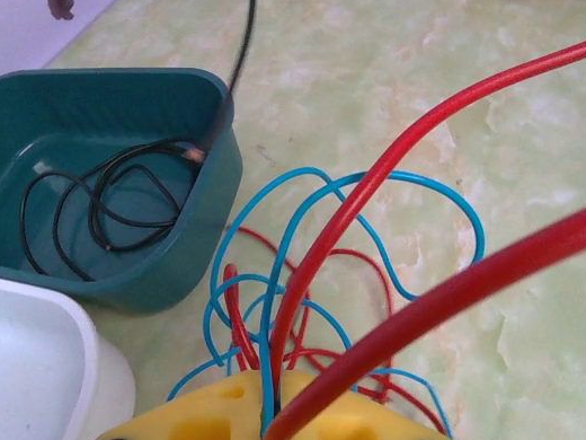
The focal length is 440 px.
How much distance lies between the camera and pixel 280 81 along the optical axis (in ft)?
1.214

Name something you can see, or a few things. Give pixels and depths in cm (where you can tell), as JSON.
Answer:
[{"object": "blue cable", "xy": [265, 299]}, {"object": "red cable", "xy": [380, 175]}, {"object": "coil", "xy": [111, 201], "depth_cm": 33.1}]

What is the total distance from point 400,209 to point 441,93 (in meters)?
0.104

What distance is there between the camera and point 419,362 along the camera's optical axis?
0.753ft

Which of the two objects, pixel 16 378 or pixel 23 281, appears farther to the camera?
pixel 16 378

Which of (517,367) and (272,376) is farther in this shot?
(517,367)

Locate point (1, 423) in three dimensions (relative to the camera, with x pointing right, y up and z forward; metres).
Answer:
(-0.174, -0.122, 0.250)

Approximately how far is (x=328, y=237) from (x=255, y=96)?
30.7cm

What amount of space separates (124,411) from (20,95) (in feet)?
0.894

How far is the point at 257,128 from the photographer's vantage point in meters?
0.346

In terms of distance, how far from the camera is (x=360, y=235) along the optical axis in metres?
0.277

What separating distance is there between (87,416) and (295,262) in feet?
0.464

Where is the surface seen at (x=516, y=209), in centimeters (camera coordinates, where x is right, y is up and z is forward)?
(13.1, 0.6, 26.6)

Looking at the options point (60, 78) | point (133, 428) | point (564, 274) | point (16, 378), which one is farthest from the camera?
point (60, 78)

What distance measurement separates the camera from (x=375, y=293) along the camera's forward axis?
25.4 centimetres

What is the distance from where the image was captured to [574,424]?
0.665 feet

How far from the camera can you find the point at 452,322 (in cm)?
23.7

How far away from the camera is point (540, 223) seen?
258 millimetres
